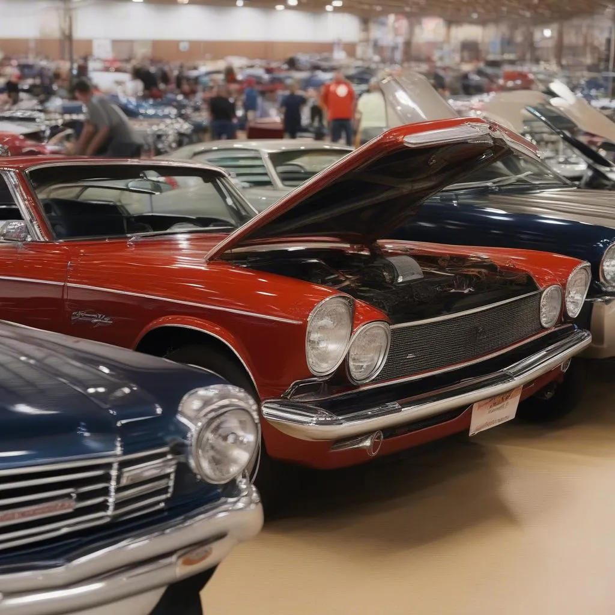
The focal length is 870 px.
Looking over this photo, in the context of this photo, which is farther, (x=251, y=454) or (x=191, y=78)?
(x=191, y=78)

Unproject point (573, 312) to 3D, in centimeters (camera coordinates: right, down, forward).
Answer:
(120, 2, 392)

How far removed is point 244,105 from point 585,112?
8.17m

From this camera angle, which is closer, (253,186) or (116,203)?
(116,203)

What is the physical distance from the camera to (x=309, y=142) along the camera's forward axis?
7117 mm

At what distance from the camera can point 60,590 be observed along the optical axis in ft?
5.56

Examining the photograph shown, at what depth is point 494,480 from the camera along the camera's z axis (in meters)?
3.66

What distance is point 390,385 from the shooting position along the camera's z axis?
2988 millimetres

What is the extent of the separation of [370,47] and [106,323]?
10.9m

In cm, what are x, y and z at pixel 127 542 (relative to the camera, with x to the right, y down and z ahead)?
(-37, 49, 181)

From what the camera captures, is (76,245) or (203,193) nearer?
(76,245)

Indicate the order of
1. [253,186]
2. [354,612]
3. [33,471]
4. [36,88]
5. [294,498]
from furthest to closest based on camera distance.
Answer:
[36,88] > [253,186] > [294,498] > [354,612] > [33,471]

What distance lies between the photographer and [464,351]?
10.8 feet

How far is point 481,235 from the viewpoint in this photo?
4852 mm

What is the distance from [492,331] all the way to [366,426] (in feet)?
2.93

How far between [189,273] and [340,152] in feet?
13.7

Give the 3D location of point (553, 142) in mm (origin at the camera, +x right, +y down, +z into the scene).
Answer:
(2429, -1634, 8617)

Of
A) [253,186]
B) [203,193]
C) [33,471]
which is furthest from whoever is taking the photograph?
[253,186]

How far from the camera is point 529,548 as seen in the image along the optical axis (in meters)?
3.06

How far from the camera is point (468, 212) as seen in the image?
496cm

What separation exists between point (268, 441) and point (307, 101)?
452 inches

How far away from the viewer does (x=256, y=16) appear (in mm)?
13156

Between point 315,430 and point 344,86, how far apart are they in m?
10.6
